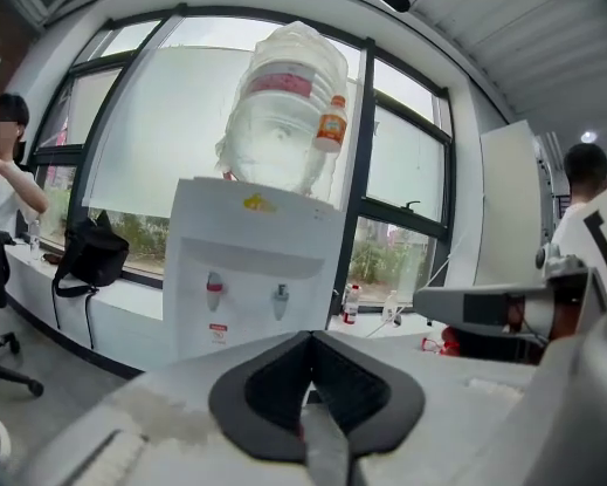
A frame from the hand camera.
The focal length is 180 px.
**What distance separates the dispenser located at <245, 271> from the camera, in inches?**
11.5 inches

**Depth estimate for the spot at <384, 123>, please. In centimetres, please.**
99.2 centimetres

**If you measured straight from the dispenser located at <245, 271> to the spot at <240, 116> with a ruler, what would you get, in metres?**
0.307 metres

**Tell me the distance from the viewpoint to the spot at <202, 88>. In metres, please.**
0.770 metres

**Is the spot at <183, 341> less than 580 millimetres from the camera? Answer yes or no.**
yes

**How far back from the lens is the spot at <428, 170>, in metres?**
1.110 metres

